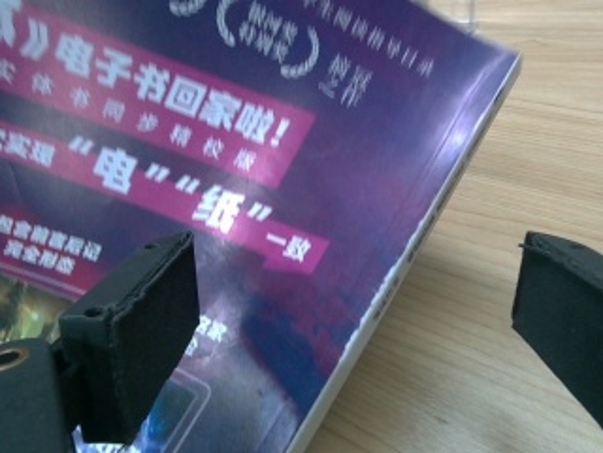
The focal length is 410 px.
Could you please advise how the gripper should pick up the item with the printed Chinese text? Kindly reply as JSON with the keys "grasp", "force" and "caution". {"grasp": "Close the fingers on opposite sides of its thickness, near the spine or an edge", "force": "gentle but firm", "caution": "Avoid bending the cover or creasing the corners"}
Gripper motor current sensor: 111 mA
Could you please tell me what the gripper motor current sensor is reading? The gripper motor current sensor is reading 111 mA.
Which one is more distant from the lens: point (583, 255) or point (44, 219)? point (44, 219)
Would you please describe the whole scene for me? A book with a mostly purple cover and white Chinese text on magenta bands lies on a light wood-grain surface. Two black gripper fingers reach into the view from the left and right, and part of something clear is visible at the top edge.
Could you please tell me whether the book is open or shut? The book is shut.
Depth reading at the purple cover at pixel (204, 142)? 12.1 cm
